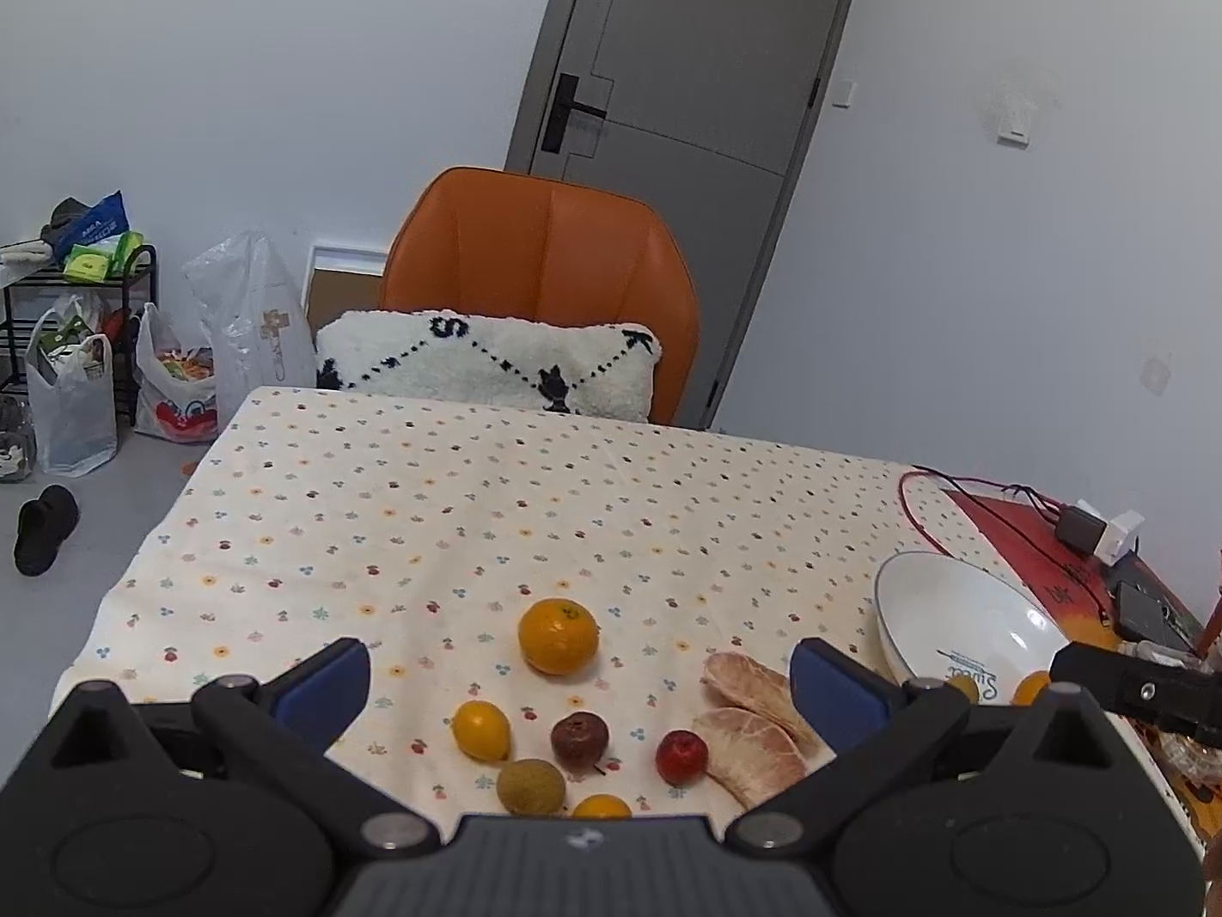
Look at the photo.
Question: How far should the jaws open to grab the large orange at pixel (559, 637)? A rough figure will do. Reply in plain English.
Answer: I'd put it at 4 cm.

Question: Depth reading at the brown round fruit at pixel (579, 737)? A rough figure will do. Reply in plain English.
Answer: Depth: 26 cm.

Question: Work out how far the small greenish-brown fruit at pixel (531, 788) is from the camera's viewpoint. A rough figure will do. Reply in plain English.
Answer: 23 cm.

